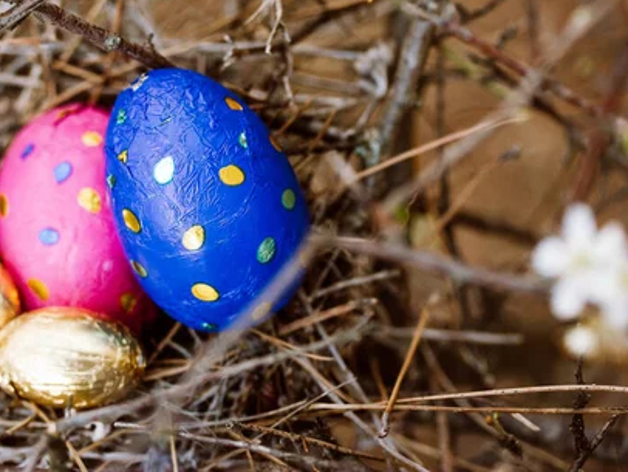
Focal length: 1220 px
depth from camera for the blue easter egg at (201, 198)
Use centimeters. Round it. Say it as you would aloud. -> twenty-four centimetres
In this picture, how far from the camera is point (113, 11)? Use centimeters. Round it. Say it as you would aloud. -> thirty centimetres
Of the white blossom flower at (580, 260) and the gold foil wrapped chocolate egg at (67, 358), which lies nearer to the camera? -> the white blossom flower
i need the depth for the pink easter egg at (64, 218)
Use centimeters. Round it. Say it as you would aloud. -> twenty-six centimetres
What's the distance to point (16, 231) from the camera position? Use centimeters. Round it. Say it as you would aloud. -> twenty-seven centimetres
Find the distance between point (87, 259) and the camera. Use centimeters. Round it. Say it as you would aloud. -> twenty-six centimetres
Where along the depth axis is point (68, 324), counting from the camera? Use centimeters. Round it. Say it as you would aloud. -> twenty-five centimetres
